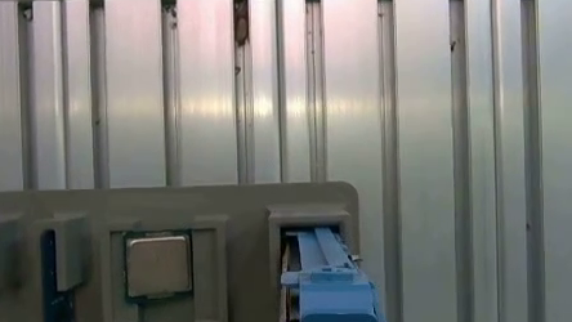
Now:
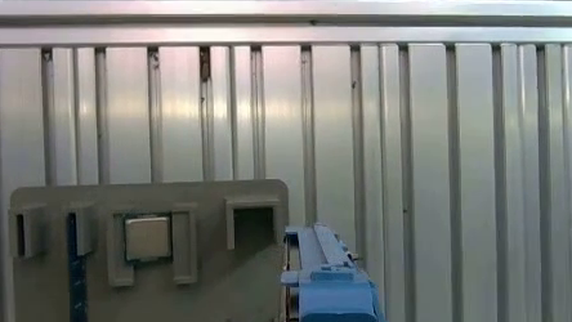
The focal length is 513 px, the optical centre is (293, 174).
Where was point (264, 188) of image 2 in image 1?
[325, 196]
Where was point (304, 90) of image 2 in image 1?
[382, 57]
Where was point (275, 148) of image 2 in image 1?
[340, 143]
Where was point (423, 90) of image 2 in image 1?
[556, 53]
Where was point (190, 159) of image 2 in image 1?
[220, 159]
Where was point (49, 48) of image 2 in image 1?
[29, 1]
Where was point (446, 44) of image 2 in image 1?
out of view
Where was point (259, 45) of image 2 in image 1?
out of view
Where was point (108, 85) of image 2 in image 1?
[108, 52]
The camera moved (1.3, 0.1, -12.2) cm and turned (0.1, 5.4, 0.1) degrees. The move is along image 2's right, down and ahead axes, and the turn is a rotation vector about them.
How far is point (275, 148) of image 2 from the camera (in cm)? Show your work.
Same point in image 1: (340, 143)
Lens distortion: small
With the camera's turn undone = (340, 143) rotated by (-0.1, -5.4, -0.1) degrees = (291, 144)
Shift in x = 291 - 275 = 16 px
Pixels from centre = 291 - 293 = -2 px
Depth = (focal length × move right - pixels from centre × move ahead) / shift = (513 × 1.3 - (-2) × (-12.2)) / 16 = (666.9 - 24.4) / 16 = 642.5 / 16 = 40.2 cm
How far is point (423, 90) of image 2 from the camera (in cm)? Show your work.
Same point in image 1: (556, 53)
Lens distortion: small
With the camera's turn undone = (556, 53) rotated by (-0.1, -5.4, -0.1) degrees = (497, 59)
Shift in x = 497 - 423 = 74 px
Pixels from centre = 497 - 293 = 204 px
Depth = (focal length × move right - pixels from centre × move ahead) / shift = (513 × 1.3 - 204 × (-12.2)) / 74 = (666.9 - (-2488.8)) / 74 = 3155.7 / 74 = 42.6 cm
